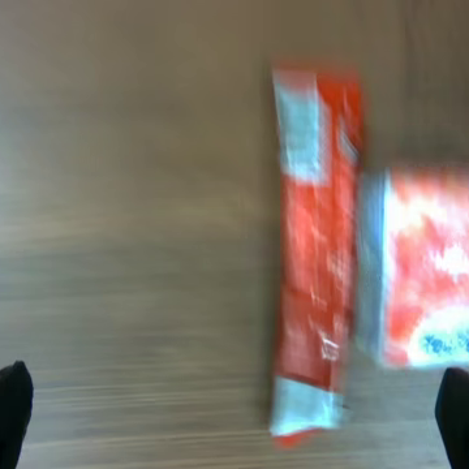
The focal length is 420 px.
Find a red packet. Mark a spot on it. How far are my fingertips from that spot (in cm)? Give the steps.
Where the fingertips would meet: pixel (233, 388), depth ~ 9.5 cm
Red packet: pixel (318, 95), depth ~ 16.0 cm
Forward = object depth - fingertip depth = 16.0 - 9.5 = 6.5 cm
Right of the fingertips ~ 3.2 cm
Down from the fingertips ~ -8.7 cm
Straight-line distance = sqrt(forward**2 + right**2 + down**2) = sqrt(6.5**2 + 3.2**2 + (-8.7)**2) = 11.3 cm
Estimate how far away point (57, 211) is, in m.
0.17
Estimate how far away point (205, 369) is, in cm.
17.8
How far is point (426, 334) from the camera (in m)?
0.15
